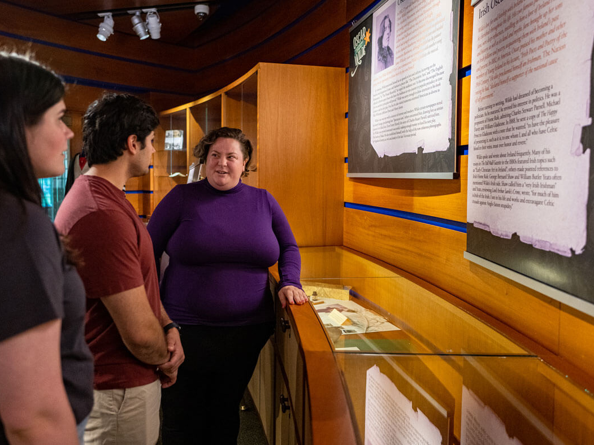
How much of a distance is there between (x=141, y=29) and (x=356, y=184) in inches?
143

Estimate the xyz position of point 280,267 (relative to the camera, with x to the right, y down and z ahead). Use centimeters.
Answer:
(-8, 22, 222)

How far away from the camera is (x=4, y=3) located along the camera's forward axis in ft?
16.1

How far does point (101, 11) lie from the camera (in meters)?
5.13

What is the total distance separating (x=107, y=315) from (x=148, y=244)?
0.76 ft

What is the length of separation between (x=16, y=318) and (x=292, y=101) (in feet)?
9.21

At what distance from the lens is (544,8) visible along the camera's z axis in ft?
4.47

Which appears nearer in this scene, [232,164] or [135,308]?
[135,308]

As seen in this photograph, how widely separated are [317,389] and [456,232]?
105 cm

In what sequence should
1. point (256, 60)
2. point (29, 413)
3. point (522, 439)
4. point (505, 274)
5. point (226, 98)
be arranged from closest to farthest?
1. point (29, 413)
2. point (522, 439)
3. point (505, 274)
4. point (226, 98)
5. point (256, 60)

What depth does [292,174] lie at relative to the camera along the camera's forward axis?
3.28 meters

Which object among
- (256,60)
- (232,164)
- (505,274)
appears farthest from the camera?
(256,60)

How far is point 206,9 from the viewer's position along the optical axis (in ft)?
16.4

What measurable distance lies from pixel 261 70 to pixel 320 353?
235 cm

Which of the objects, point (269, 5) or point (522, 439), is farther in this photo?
point (269, 5)

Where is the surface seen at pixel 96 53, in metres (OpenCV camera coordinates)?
(-2.53, -2.14, 5.70)

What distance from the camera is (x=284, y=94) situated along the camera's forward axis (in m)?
3.25

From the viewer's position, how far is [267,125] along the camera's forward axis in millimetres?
3234

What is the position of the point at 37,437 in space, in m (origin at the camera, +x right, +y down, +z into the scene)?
(-0.41, 0.34, 0.71)

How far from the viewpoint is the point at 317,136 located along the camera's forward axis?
3.31m

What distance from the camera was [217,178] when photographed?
2.10 m

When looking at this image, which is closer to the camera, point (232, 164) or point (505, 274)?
point (505, 274)

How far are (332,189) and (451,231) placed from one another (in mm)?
1389
